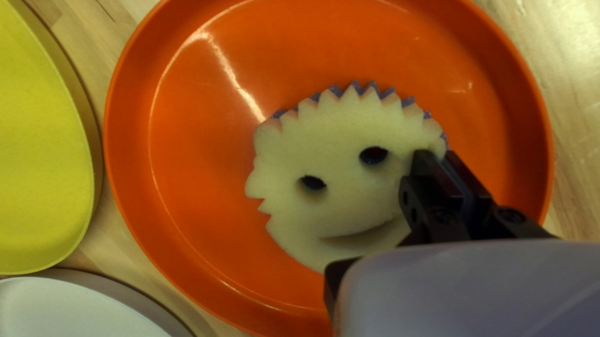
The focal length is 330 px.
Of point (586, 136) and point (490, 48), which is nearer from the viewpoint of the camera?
point (490, 48)

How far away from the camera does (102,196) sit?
251mm

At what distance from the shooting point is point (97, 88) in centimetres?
21.3

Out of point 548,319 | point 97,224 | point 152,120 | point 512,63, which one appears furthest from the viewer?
point 97,224

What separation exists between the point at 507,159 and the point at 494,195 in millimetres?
24

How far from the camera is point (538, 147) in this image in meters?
0.162

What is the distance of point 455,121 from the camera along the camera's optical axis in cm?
18.1

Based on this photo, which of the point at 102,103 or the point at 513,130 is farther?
the point at 102,103

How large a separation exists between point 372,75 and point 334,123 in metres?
0.047

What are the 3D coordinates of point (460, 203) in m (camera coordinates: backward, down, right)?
(-0.117, 0.010, 0.057)

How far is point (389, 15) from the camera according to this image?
0.165 meters

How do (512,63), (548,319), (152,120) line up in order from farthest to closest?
(152,120), (512,63), (548,319)

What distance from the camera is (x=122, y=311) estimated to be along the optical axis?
0.299 metres

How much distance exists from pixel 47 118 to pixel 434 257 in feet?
0.844

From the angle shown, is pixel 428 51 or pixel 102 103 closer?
pixel 428 51

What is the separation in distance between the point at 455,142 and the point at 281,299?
0.552 feet

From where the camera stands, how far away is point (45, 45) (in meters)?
0.184

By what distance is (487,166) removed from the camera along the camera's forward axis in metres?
0.188

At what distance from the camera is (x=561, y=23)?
157mm

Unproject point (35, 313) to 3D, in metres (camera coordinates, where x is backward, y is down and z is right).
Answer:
(-0.323, 0.133, -0.255)

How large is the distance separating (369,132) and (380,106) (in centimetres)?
1.3

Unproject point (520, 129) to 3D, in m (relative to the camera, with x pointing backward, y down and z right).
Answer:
(-0.167, -0.024, 0.111)

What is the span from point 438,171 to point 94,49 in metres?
0.207
